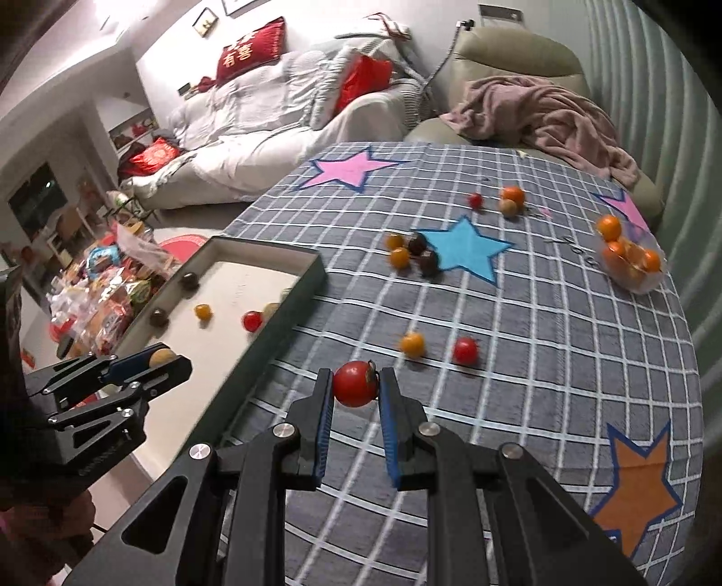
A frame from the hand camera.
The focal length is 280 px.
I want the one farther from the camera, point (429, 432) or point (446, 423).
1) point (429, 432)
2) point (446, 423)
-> 2) point (446, 423)
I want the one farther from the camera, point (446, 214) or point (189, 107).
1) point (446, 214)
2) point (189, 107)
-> 2) point (189, 107)
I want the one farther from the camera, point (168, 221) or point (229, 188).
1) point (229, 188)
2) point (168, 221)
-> 2) point (168, 221)
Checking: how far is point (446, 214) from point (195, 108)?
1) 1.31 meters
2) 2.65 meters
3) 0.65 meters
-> 2) 2.65 meters
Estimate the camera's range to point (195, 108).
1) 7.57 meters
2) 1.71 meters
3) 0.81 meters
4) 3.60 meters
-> 2) 1.71 meters
